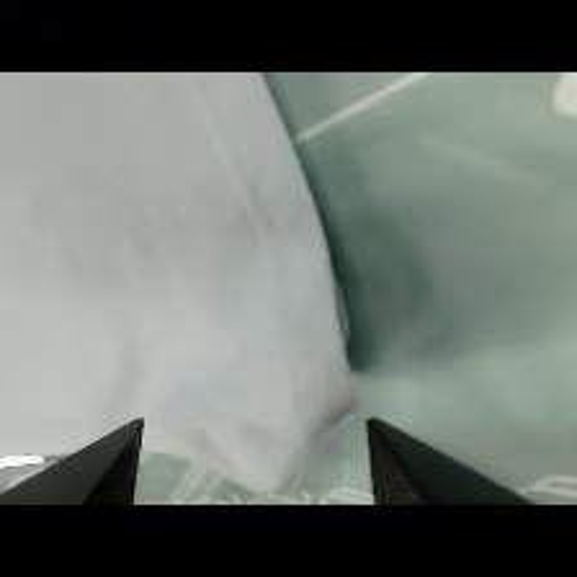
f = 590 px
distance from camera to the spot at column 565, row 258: 14.0 centimetres
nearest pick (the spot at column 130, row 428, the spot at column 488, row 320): The spot at column 488, row 320
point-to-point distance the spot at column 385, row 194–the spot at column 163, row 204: 7.0 centimetres
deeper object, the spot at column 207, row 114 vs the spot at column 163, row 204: The spot at column 163, row 204
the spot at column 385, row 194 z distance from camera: 15.0 centimetres
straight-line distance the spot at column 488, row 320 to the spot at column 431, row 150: 4.9 centimetres
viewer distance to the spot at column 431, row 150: 13.9 centimetres
